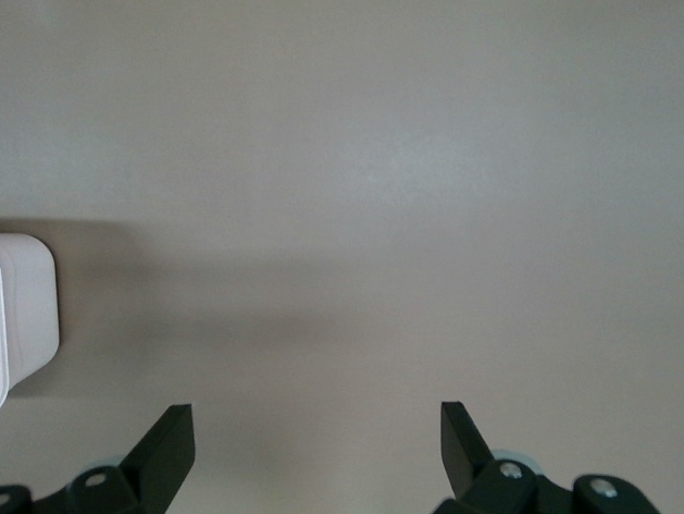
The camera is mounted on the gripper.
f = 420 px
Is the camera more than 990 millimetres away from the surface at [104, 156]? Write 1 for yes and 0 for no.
0
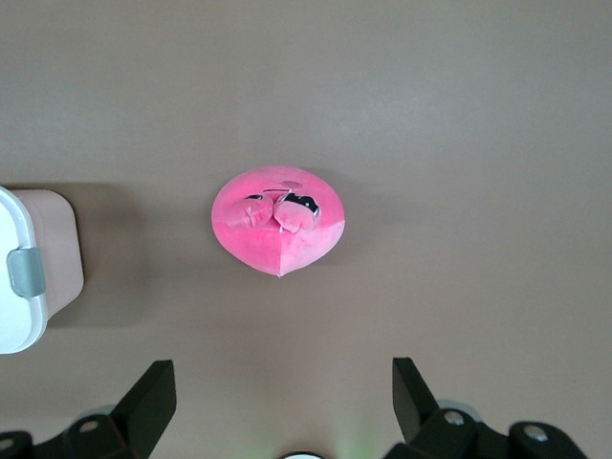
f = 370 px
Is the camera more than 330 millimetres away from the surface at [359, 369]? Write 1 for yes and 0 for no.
1
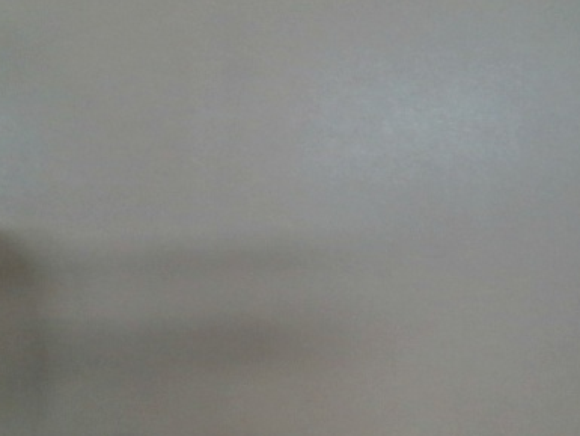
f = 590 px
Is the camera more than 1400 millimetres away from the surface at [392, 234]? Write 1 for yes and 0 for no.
0
